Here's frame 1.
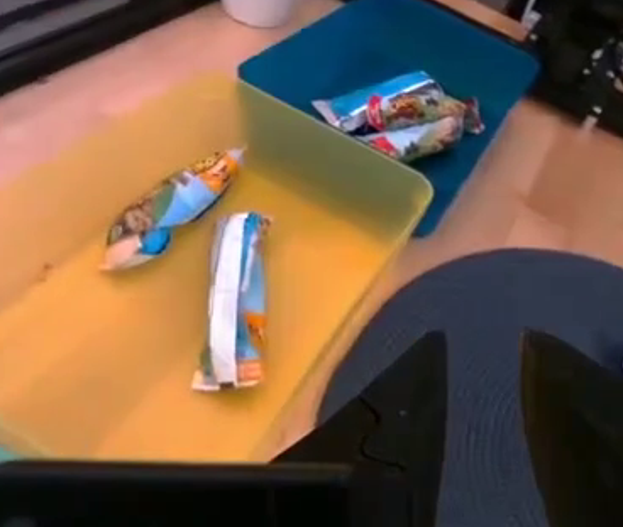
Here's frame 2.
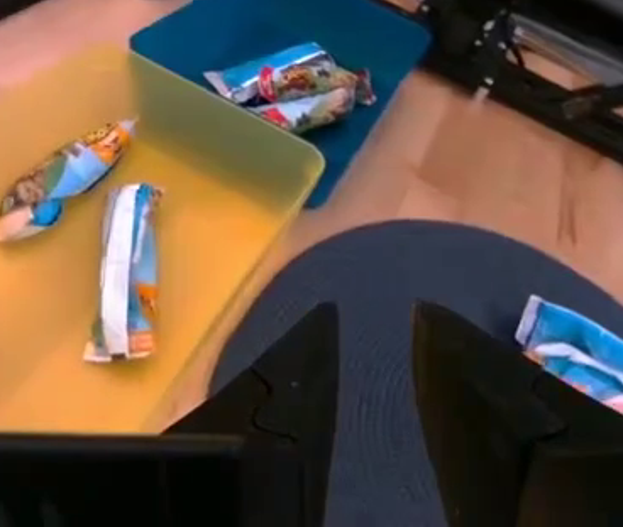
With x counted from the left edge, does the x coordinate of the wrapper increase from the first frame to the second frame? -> no
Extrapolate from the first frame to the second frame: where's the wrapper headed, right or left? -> left
